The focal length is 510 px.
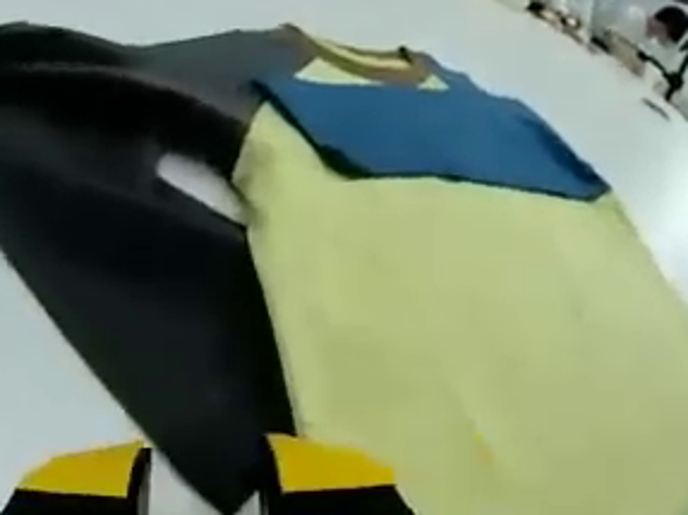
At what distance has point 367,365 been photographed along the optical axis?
0.563 feet

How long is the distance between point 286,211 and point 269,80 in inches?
4.63

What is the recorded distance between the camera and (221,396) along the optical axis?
141 millimetres

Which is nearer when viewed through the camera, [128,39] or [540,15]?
[128,39]

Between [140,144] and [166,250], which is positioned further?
[140,144]

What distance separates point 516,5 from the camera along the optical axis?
1.209 meters

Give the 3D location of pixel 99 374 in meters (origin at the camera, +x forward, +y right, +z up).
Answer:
(0.128, -0.067, -0.034)

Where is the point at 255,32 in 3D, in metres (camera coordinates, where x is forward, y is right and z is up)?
(0.334, -0.058, 0.161)

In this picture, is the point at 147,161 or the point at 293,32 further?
the point at 293,32

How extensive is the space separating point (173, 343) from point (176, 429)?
28 millimetres

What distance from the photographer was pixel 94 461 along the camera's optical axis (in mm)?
89

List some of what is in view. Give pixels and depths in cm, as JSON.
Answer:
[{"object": "yellow shirt", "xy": [466, 314], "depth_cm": 21.3}]

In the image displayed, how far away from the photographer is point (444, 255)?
0.774 ft

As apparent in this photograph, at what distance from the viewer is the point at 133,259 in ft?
0.515

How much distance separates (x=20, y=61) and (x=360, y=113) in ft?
0.629

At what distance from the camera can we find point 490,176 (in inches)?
12.33

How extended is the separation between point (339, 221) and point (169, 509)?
0.138m

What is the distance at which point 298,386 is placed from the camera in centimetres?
15.2
